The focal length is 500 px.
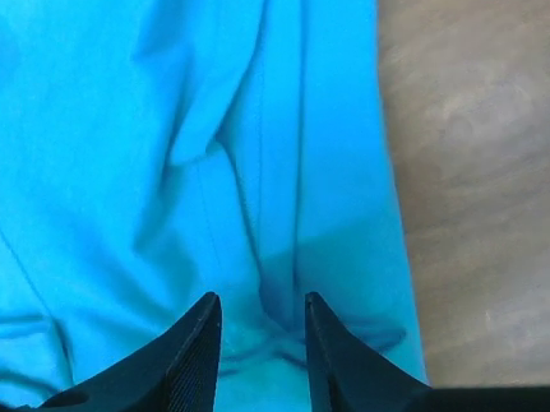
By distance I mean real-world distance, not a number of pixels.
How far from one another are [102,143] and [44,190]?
2.8 cm

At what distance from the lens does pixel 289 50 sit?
15.3 centimetres

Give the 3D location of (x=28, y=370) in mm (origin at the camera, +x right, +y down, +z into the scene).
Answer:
(-96, 64, 190)

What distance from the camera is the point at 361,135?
0.498 feet

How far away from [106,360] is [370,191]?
11.5cm

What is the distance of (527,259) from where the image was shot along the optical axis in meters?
0.155

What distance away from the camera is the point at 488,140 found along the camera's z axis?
0.154 m

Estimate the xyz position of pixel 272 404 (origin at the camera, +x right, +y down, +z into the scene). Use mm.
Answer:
(-1, 69, 170)

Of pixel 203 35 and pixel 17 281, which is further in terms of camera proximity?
pixel 17 281

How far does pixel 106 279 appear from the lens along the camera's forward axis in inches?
6.79

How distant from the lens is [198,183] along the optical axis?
0.545ft

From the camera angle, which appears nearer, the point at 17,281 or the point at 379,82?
the point at 379,82

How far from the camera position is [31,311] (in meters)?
0.188

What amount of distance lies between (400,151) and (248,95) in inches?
2.01

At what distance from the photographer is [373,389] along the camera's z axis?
7.7 cm

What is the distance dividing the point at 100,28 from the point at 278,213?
8.4 cm

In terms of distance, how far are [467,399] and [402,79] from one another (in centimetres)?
13.8

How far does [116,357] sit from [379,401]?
13.6 cm

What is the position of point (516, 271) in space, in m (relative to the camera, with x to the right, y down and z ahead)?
(0.076, 0.021, 0.156)

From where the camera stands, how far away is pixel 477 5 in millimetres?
151

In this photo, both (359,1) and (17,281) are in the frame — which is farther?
(17,281)
